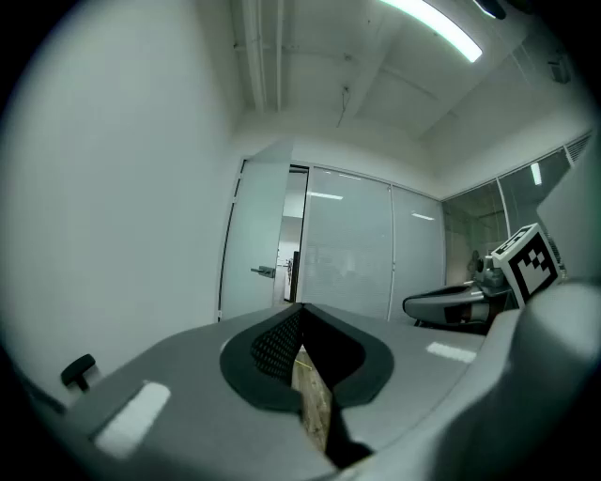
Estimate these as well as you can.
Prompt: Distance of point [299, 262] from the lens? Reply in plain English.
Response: It's about 1.54 m away.

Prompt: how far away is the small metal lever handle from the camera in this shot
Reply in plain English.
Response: Roughly 1.03 m.

